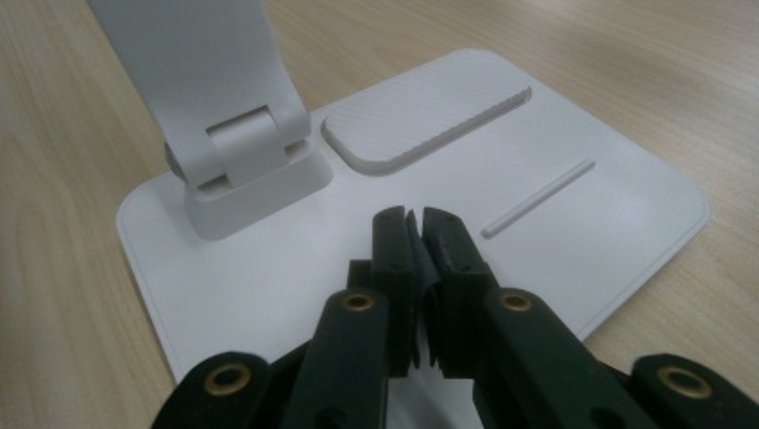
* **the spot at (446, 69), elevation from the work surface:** 22 millimeters.
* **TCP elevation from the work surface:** 21 millimeters.
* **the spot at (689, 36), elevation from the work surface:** 0 millimeters.
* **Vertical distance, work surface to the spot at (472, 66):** 22 millimeters.
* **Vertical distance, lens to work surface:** 113 millimeters.
